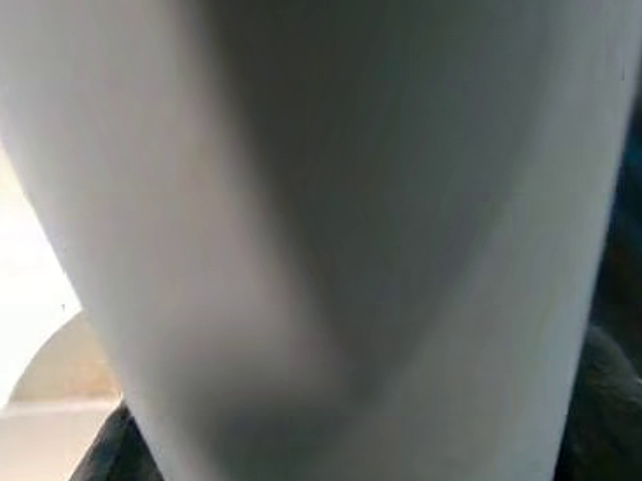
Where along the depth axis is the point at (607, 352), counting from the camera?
That's 7.2 cm.

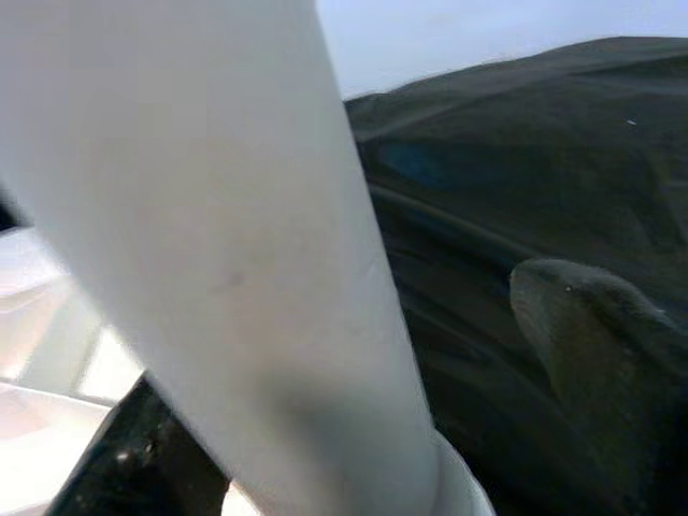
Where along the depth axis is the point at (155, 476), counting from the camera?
That's 6.2 cm.

